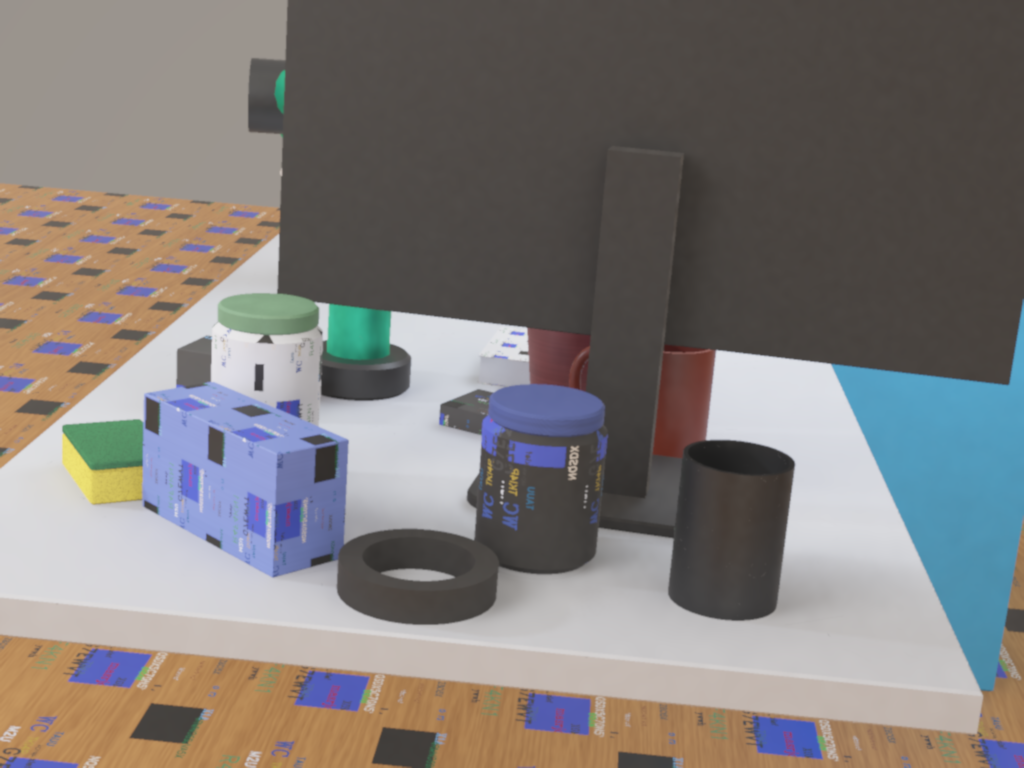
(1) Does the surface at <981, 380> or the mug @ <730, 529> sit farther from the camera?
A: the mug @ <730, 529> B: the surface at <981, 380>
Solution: B
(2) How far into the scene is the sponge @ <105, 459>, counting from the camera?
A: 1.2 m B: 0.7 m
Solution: A
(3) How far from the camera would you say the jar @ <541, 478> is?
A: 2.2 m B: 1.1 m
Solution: B
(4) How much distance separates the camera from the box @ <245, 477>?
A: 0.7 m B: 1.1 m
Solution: B
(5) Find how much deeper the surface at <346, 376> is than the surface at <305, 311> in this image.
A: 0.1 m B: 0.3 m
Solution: B
